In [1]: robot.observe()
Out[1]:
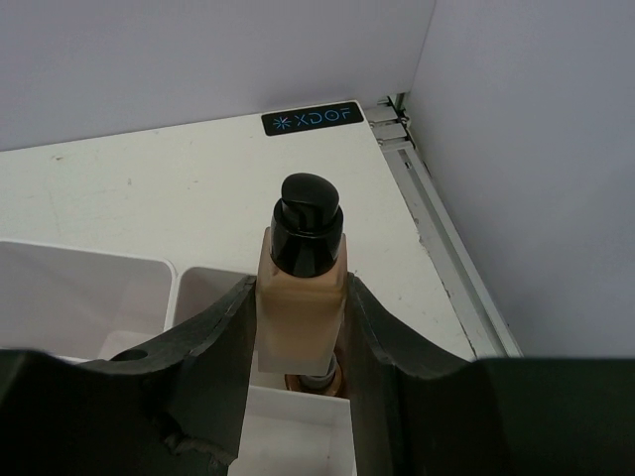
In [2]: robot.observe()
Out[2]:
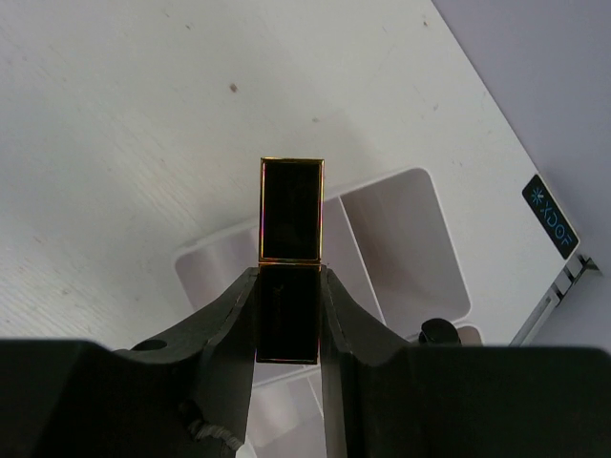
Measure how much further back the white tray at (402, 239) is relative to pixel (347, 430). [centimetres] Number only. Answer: 19.3
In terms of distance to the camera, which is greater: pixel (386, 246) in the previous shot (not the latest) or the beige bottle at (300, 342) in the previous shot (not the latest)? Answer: pixel (386, 246) in the previous shot (not the latest)
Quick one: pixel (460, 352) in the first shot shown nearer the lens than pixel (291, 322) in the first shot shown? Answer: no
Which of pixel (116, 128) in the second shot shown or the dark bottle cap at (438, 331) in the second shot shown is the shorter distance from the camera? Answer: dark bottle cap at (438, 331) in the second shot shown
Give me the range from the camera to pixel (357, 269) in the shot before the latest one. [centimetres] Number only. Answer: 33.8
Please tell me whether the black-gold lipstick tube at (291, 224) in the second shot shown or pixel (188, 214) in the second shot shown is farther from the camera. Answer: pixel (188, 214) in the second shot shown
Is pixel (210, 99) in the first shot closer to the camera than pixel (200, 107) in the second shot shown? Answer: no
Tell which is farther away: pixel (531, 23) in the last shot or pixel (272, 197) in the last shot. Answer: pixel (531, 23) in the last shot
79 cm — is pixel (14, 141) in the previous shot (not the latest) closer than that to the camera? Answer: yes
